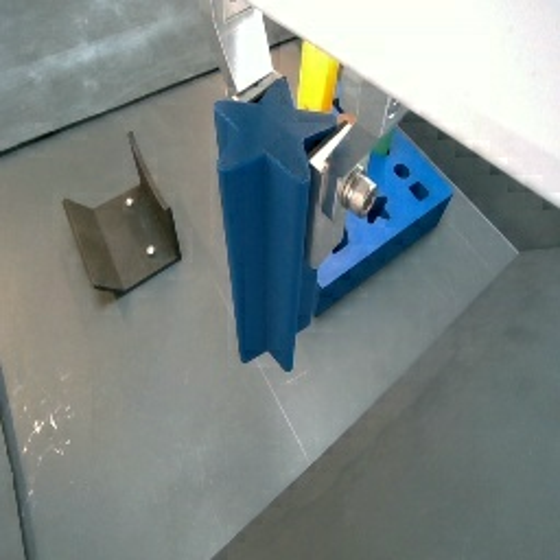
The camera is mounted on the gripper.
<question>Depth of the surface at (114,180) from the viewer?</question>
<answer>~50.6 centimetres</answer>
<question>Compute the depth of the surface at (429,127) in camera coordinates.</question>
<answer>~55.5 centimetres</answer>
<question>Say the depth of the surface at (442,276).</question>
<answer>~46.2 centimetres</answer>
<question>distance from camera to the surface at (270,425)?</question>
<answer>~36.5 centimetres</answer>
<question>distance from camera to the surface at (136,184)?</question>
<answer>~50.4 centimetres</answer>
